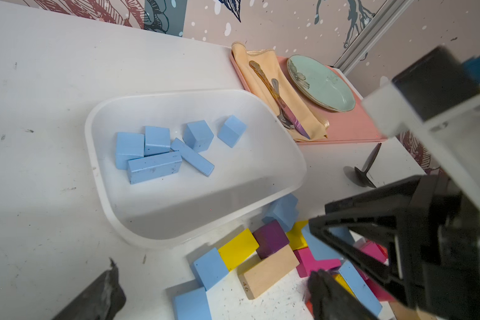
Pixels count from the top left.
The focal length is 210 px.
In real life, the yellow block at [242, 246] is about 4.6 cm long.
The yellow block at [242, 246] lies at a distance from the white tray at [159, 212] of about 10.2 cm.
